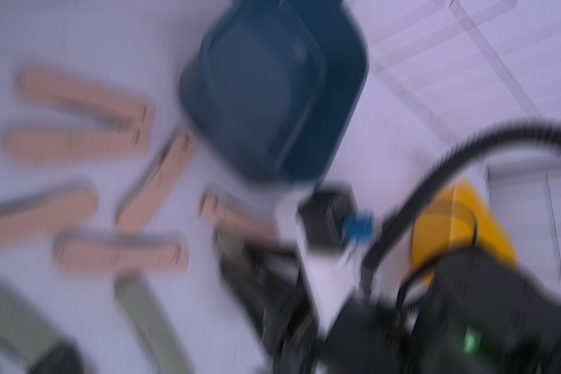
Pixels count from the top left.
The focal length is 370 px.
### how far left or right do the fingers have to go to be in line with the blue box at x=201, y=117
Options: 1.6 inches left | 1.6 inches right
1.6 inches left

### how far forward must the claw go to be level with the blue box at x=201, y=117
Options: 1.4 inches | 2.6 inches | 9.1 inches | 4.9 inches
9.1 inches

